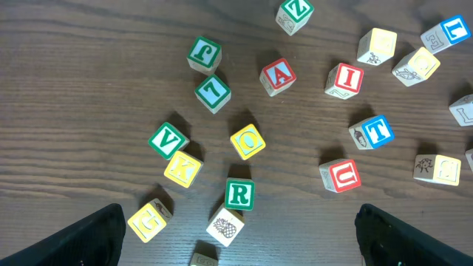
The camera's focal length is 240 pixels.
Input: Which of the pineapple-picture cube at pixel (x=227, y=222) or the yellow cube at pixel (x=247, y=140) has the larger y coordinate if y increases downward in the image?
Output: the pineapple-picture cube
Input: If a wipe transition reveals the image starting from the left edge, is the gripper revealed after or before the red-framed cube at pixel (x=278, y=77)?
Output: before
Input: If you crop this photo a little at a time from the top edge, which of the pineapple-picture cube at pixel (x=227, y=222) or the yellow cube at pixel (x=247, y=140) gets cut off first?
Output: the yellow cube
